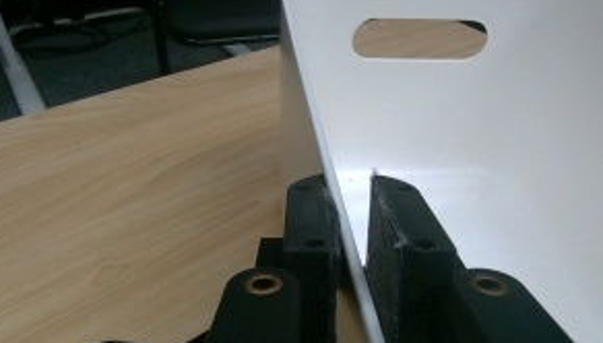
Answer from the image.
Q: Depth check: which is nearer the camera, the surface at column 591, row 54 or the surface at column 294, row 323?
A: surface at column 294, row 323
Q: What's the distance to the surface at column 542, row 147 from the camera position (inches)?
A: 11.2
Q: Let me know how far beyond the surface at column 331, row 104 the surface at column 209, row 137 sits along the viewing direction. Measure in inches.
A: 2.4
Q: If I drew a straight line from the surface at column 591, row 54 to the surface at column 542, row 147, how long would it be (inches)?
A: 2.4
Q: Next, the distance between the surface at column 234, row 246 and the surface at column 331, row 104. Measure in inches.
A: 4.4
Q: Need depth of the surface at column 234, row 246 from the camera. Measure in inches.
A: 10.7
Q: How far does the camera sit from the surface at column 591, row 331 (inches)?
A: 8.9
